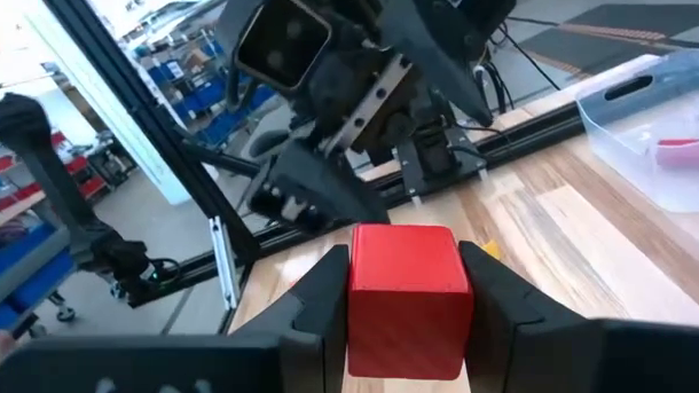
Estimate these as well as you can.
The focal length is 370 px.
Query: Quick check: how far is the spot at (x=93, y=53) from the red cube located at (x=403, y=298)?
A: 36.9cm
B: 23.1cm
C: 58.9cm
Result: C
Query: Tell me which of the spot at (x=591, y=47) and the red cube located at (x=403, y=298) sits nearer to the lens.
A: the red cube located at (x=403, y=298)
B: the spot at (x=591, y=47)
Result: A
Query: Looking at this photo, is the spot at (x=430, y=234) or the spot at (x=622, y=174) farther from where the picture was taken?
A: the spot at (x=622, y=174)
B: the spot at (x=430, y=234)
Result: A
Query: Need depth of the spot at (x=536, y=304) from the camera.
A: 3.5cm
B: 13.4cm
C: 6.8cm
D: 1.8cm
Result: C
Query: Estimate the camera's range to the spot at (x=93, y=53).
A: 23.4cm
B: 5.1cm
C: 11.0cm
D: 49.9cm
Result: D
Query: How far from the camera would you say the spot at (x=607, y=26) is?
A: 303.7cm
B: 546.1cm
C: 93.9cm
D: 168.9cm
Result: A
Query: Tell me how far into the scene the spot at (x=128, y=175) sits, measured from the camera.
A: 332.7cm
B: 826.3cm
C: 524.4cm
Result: C
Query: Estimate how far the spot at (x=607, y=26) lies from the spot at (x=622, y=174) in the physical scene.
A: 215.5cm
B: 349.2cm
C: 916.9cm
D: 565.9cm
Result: B
